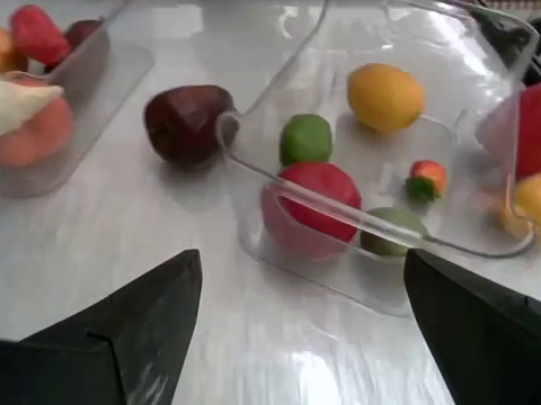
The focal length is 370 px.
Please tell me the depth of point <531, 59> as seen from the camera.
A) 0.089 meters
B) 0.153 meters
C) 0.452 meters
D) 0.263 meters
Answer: C
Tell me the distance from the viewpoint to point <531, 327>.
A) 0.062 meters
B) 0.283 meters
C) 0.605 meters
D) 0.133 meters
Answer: A
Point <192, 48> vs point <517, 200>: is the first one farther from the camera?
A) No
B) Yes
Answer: B
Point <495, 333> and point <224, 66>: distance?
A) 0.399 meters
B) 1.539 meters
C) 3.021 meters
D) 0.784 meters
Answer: A
